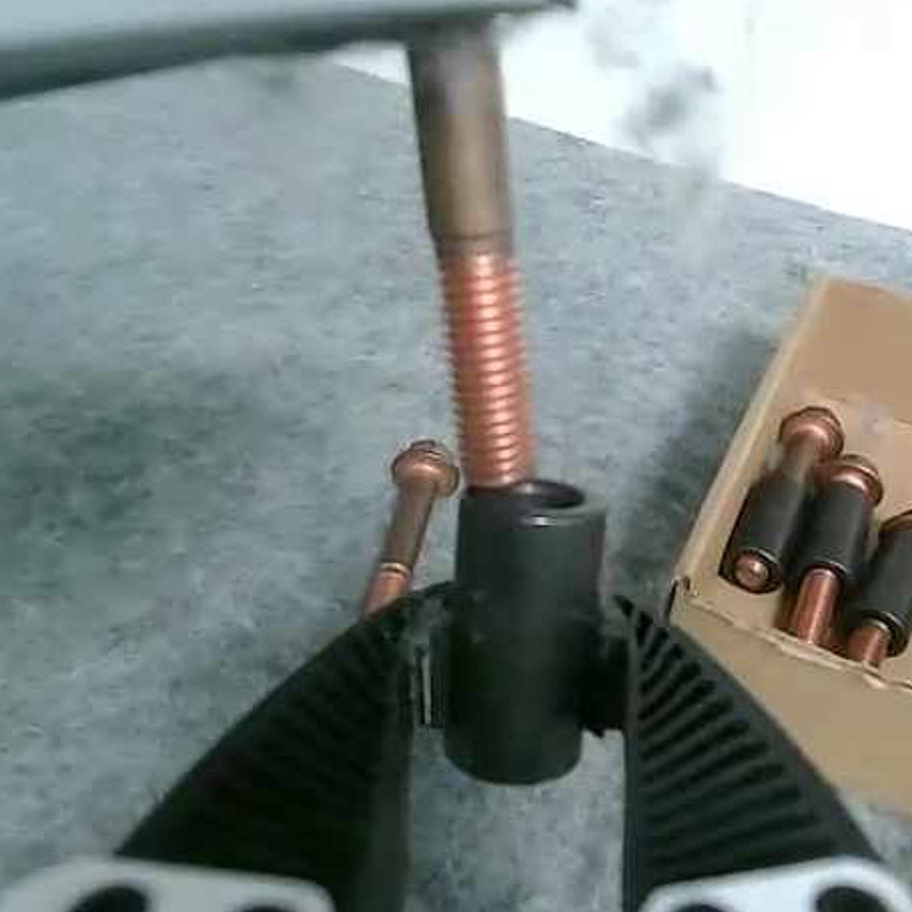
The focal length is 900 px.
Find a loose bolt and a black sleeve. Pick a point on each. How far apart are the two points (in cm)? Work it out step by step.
Loose bolt: at (403, 526), depth ≈ 25.1 cm
Black sleeve: at (526, 558), depth ≈ 10.8 cm
Gap in the image plane ≈ 4.2 cm
Depth gap = 25.1 - 10.8 = 14.3 cm
Total distance = sqrt(gap in the image plane^2 + depth gap^2) = sqrt(4.2^2 + 14.3^2) = 14.9 cm
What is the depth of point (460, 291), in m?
0.105
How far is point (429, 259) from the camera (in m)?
0.373
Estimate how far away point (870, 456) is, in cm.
30.0
